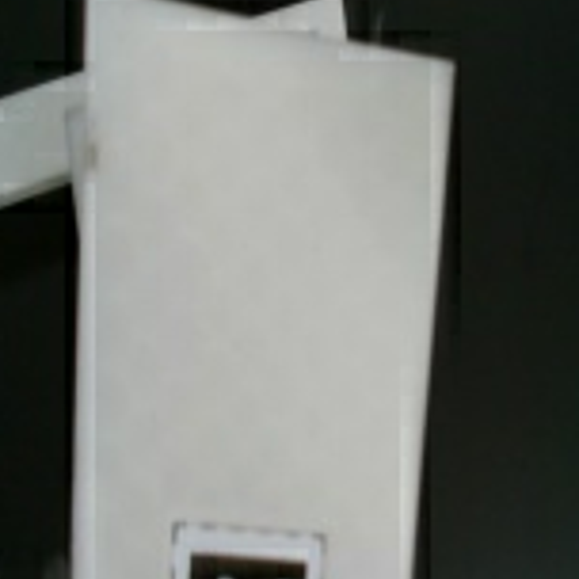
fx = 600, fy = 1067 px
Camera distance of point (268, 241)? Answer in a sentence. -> Measured from the camera, point (268, 241) is 9.7 cm away.
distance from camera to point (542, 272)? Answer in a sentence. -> The estimated depth of point (542, 272) from the camera is 28.1 cm.
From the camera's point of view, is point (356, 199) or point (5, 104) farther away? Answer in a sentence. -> Comparing how far point (5, 104) and point (356, 199) are from the camera, the farther is point (5, 104).
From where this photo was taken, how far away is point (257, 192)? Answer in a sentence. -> From where the picture was taken, point (257, 192) is about 9.6 cm away.
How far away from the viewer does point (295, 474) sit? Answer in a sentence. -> Relative to the camera, point (295, 474) sits at a depth of 10.1 cm.
